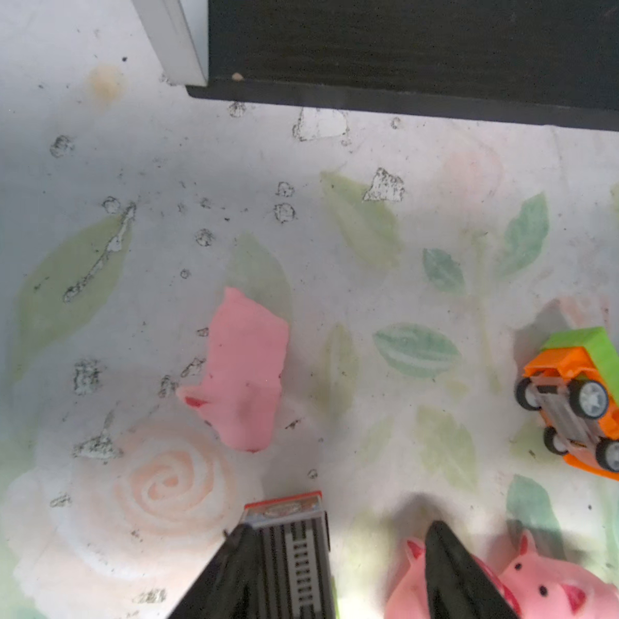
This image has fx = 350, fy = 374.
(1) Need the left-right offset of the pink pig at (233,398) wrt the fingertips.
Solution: left by 3.1 cm
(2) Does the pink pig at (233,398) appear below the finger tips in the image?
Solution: no
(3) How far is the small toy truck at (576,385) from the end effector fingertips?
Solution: 9.2 cm
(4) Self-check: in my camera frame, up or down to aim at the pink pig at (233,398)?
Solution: up
